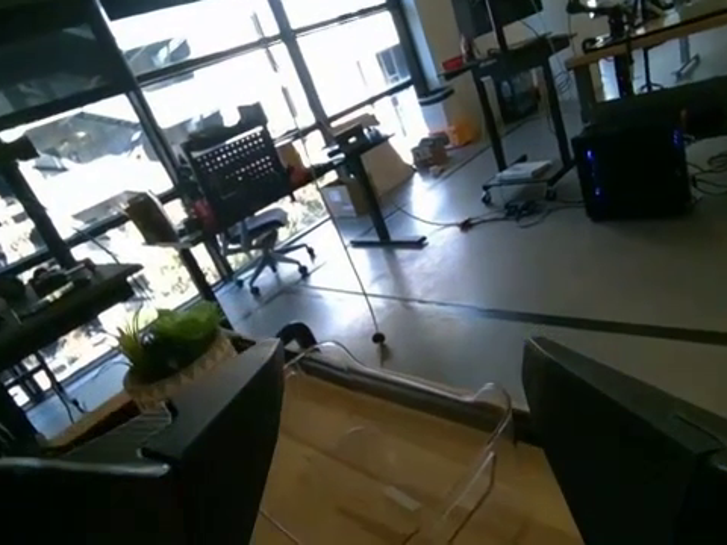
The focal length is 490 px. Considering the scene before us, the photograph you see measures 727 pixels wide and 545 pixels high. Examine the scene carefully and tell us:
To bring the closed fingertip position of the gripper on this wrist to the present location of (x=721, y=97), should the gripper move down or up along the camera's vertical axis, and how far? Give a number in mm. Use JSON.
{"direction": "up", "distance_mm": 975}

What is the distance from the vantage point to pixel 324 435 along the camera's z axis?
0.560m

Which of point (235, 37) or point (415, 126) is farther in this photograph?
point (415, 126)

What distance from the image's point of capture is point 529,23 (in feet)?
11.817

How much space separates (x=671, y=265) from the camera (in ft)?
7.181

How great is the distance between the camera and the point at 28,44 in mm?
3279

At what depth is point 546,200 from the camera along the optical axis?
346.8cm

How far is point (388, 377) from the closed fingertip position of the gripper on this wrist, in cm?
49.4

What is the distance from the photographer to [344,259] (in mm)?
3821

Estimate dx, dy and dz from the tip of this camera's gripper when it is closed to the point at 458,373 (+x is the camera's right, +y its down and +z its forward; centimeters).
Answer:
(38.8, 40.5, 195.3)

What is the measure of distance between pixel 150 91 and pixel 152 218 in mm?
1550

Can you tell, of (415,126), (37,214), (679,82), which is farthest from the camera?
(415,126)

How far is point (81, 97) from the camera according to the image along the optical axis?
3.490 m

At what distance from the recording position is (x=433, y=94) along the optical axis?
514.5cm

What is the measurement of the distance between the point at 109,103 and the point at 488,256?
2.966 meters

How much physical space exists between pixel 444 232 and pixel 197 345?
3.136 metres

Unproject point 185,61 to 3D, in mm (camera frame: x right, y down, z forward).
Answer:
(-1438, -1707, 3931)

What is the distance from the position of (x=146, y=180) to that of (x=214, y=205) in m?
1.676

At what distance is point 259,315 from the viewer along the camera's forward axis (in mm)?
3387

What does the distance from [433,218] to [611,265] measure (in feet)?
5.496

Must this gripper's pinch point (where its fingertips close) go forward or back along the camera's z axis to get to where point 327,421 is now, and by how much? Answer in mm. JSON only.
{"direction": "forward", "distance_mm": 472}

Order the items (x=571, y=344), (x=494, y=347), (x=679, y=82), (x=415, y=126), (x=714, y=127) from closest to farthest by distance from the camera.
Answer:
(x=571, y=344) → (x=494, y=347) → (x=714, y=127) → (x=679, y=82) → (x=415, y=126)

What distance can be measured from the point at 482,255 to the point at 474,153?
254.0 cm

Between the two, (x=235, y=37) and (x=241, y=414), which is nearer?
(x=241, y=414)

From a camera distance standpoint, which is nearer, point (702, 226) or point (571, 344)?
point (571, 344)

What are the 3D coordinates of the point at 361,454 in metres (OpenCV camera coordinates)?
(-0.002, 0.190, 0.508)

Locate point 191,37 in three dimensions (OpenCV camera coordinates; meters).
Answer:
(-1.400, -1.916, 3.958)
